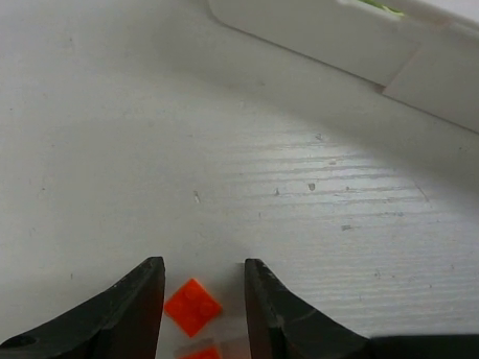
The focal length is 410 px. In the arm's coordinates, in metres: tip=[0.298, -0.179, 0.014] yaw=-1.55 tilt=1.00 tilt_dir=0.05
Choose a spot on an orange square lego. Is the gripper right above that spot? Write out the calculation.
Orange square lego: pixel (191, 306)
Where the gripper would land: (210, 267)
Error right in the image ≈ -0.007 m
Error up in the image ≈ -0.015 m
Image right, in the arm's axes = (cos(yaw), sin(yaw)) = (cos(-1.55), sin(-1.55)) = (0.021, -1.000)
Image up, in the arm's axes = (-sin(yaw), cos(yaw)) = (1.000, 0.021)
Move = error right · image right + error up · image up = -0.007 · (0.021, -1.000) + (-0.015) · (1.000, 0.021) = (-0.015, 0.007) m
Target = tip + move = (0.298, -0.179) + (-0.015, 0.007) = (0.283, -0.172) m
Length of the move = √((-0.015)² + 0.007²) = 0.017 m
Lined up (within 0.02 m)? 0.017 < 0.02, so yes
